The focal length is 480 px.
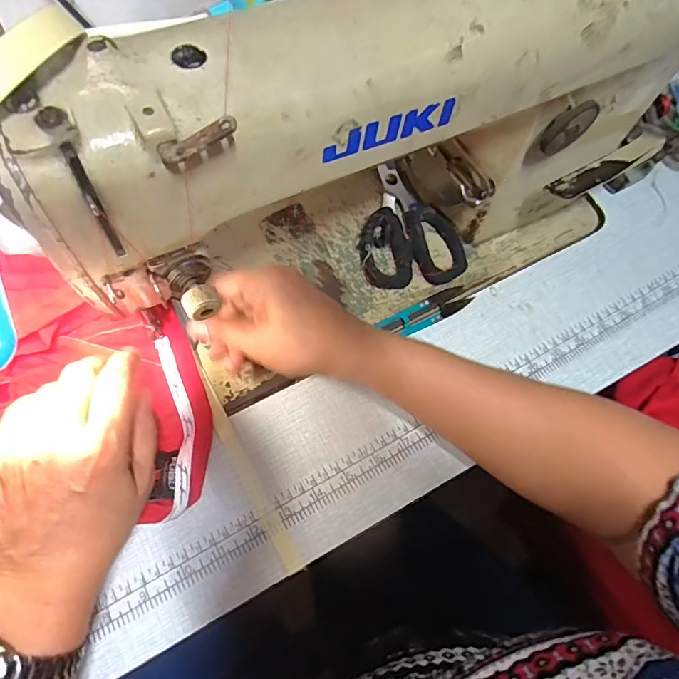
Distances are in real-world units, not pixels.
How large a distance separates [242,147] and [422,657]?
1.270 feet

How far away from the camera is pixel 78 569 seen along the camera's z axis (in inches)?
9.19

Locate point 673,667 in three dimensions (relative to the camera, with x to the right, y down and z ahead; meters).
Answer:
(0.149, 0.148, 0.231)

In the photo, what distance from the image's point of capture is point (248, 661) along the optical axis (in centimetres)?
42.5

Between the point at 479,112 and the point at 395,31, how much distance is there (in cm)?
7.0

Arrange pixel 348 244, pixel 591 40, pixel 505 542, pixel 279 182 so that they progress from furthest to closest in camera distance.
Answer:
pixel 505 542
pixel 348 244
pixel 591 40
pixel 279 182

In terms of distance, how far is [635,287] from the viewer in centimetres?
44.3

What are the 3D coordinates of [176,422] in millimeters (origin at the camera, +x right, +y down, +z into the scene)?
(-121, 60, 338)

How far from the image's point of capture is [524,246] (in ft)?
1.456

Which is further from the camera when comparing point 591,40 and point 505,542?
point 505,542

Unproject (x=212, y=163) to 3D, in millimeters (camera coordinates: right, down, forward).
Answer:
(-55, -75, 197)

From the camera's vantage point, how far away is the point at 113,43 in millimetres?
185

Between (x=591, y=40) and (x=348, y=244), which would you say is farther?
(x=348, y=244)

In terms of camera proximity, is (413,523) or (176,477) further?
(413,523)

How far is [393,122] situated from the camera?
0.775 feet

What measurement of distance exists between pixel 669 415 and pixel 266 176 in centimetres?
48.0

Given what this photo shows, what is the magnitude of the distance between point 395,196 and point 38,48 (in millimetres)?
320

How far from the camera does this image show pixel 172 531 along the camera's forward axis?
316 millimetres

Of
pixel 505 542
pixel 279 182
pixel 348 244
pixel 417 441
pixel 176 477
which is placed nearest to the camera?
pixel 279 182

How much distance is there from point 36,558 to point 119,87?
22.4 cm

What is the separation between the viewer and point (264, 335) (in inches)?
12.27

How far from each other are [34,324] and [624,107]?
1.481ft

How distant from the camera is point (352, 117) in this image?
220 mm
